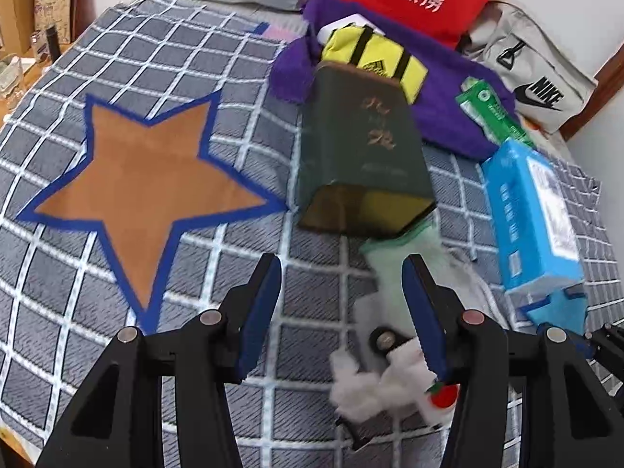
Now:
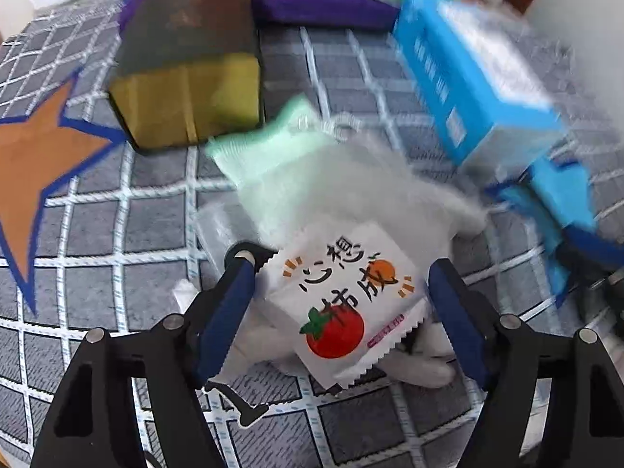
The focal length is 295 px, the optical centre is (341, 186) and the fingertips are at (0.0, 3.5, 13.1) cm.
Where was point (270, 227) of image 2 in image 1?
[408, 319]
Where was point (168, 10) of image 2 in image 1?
[363, 116]
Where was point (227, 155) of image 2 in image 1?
[377, 255]
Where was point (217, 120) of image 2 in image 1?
[372, 224]
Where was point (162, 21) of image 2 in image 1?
[362, 130]
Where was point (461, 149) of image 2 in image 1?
[514, 280]
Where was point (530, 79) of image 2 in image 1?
[572, 236]
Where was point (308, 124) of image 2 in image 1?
[432, 244]
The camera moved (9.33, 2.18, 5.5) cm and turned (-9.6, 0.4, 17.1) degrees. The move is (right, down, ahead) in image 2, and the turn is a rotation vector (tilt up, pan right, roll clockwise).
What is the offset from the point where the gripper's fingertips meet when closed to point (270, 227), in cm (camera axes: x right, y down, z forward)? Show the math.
In image 1: (408, 319)
Lens distortion: too large to triangulate
Depth by eye ≈ 13.0 cm
Right of the camera = (x − centre x) × depth / focal length = (270 − 341) × 13.0 / 295 = -3.1 cm
Down from the camera = (y − centre y) × depth / focal length = (227 − 186) × 13.0 / 295 = 1.8 cm
From the fingertips = (right, down, depth) − fingertips = (-3.1, 1.8, 13.0) − (0.0, 3.5, 13.1) = (-3.1, -1.7, -0.1) cm
If I closed now, would that point be between the fingertips? maybe
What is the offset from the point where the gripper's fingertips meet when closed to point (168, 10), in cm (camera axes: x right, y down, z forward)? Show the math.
In image 1: (363, 116)
Lens distortion: too large to triangulate
Depth by eye ≈ 12.5 cm
Right of the camera ≈ -9.9 cm
Down from the camera ≈ -10.1 cm
From the fingertips = (right, down, depth) − fingertips = (-9.9, -10.1, 12.5) − (0.0, 3.5, 13.1) = (-9.9, -13.6, -0.6) cm
If I closed now, would that point be between the fingertips? no
